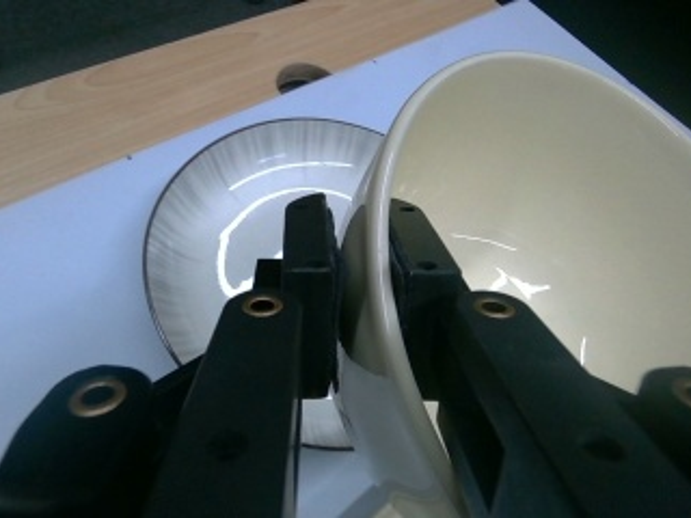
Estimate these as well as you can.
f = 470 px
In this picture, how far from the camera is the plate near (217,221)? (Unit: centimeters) The plate near (217,221) sits about 25.1cm away.
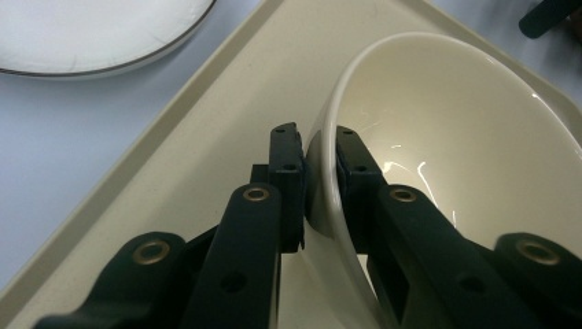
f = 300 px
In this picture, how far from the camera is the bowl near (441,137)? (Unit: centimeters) The bowl near (441,137) sits about 14.1cm away.
